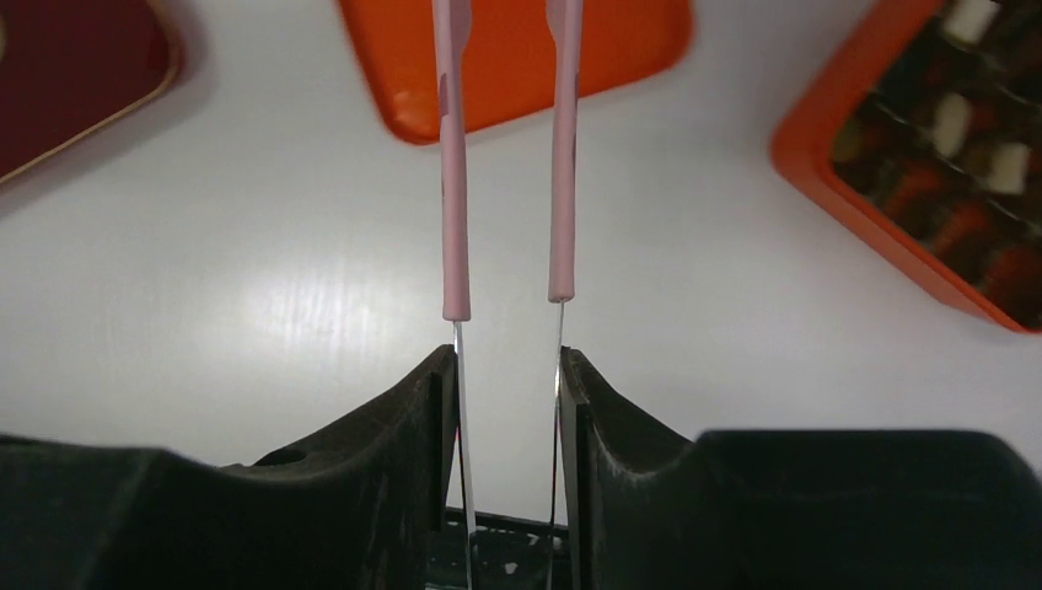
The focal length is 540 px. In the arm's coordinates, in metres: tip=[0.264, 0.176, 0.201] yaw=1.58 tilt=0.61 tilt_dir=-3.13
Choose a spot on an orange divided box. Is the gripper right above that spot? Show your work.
Orange divided box: at (634, 30)
Spot straight below the gripper: (524, 242)
Gap right in the picture ≈ 0.063 m
Gap up in the picture ≈ 0.122 m
Picture right, in the arm's axes = (cos(yaw), sin(yaw)) = (cos(1.58), sin(1.58)) = (-0.009, 1.000)
Picture up, in the arm's axes = (-sin(yaw), cos(yaw)) = (-1.000, -0.009)
Move = gap right · picture right + gap up · picture up = 0.063 · (-0.009, 1.000) + 0.122 · (-1.000, -0.009) = (-0.123, 0.062) m
Target = tip + move = (0.264, 0.176) + (-0.123, 0.062) = (0.141, 0.238) m
Length of the move = √((-0.123)² + 0.062²) = 0.138 m
Lined up (within 0.02 m)? 0.138 ≥ 0.02, so no
